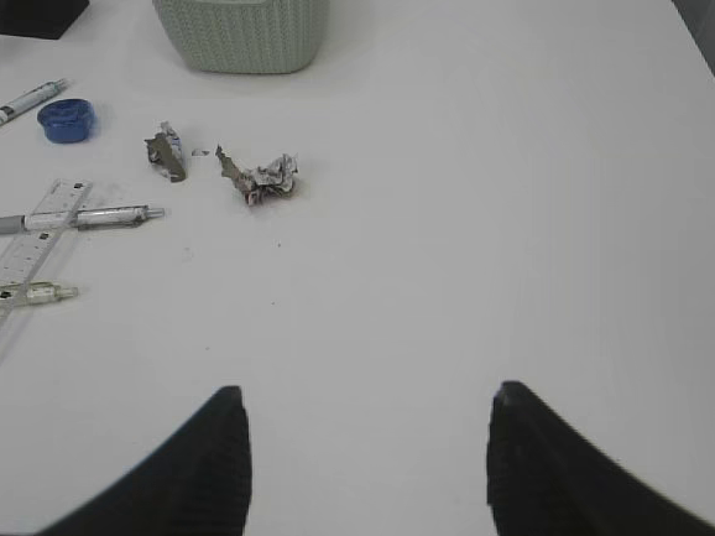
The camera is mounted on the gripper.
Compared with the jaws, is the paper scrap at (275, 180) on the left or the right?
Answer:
Left.
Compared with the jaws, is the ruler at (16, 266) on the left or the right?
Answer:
Left.
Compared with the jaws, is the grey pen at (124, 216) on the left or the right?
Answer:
Left.
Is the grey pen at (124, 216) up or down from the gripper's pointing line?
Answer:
Down.
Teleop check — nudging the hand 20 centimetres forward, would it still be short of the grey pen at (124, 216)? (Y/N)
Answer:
Y.
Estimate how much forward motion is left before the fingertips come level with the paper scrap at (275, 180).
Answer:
35.1 centimetres.
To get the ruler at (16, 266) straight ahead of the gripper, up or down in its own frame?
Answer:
Down.
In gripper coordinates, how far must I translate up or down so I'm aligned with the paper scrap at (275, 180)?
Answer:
Down: 5.3 centimetres.
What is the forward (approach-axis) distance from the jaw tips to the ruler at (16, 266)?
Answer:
28.0 centimetres.
